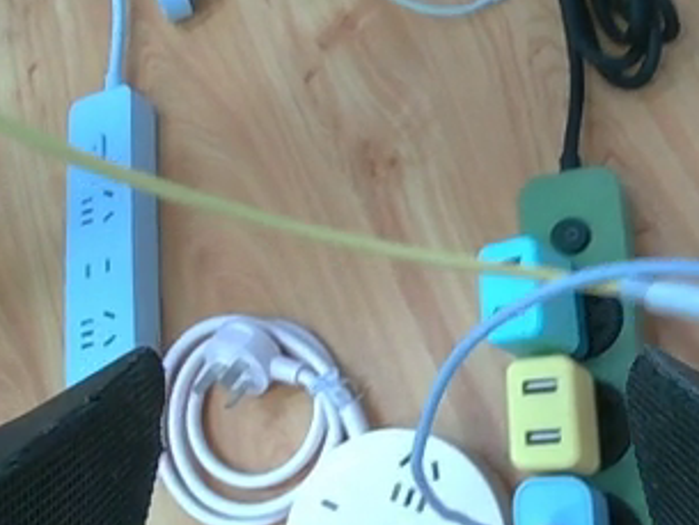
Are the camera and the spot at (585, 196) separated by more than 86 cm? Nope.
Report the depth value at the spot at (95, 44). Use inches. 22.6 in.
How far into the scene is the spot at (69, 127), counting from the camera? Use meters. 0.520 m.
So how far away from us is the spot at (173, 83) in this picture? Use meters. 0.535 m.
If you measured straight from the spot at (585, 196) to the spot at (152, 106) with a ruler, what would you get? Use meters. 0.273 m.
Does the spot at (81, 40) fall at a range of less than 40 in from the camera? Yep.
